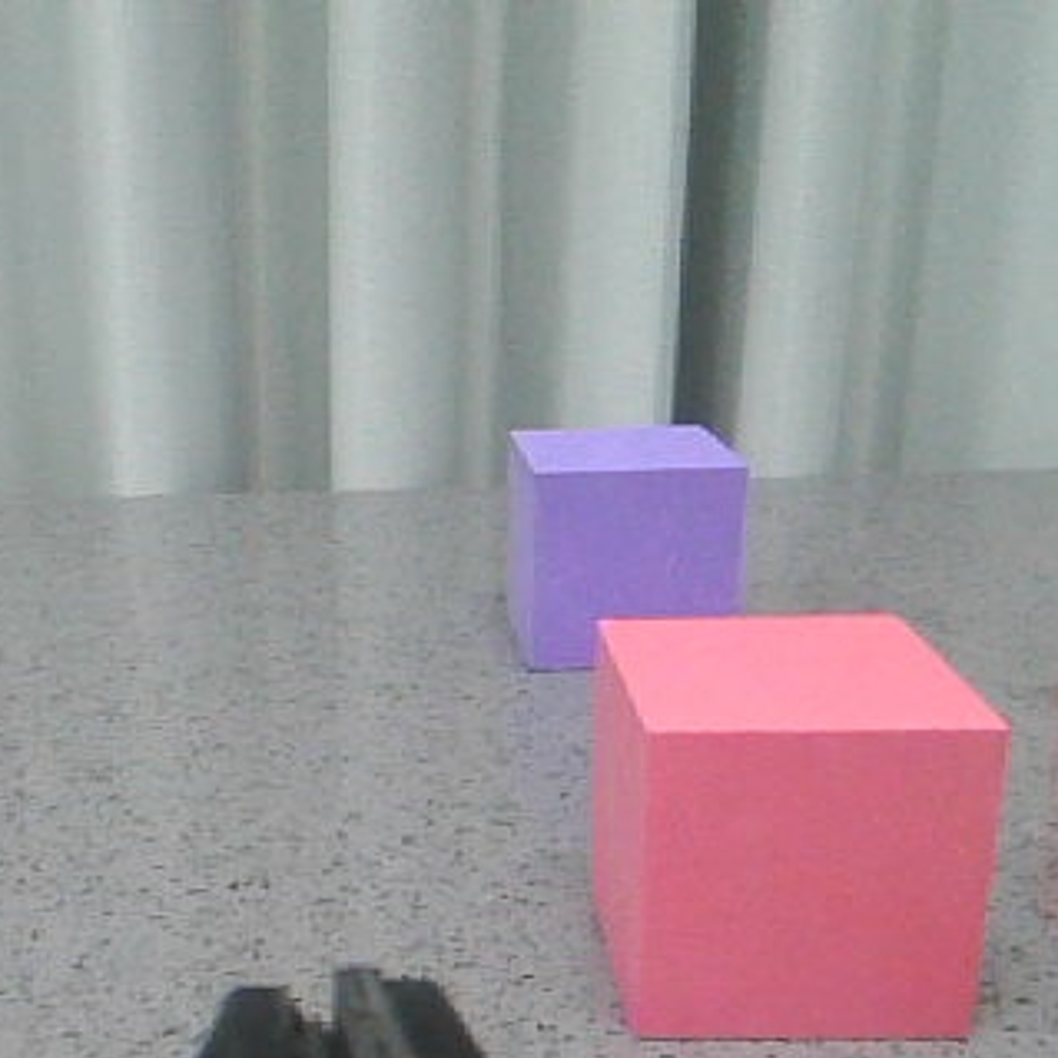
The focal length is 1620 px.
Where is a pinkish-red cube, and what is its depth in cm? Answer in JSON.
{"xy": [797, 764], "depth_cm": 27.6}
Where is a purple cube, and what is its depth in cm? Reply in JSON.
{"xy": [628, 512], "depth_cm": 46.4}
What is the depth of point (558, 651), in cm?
47.9
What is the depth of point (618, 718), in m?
0.306
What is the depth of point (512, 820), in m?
0.385
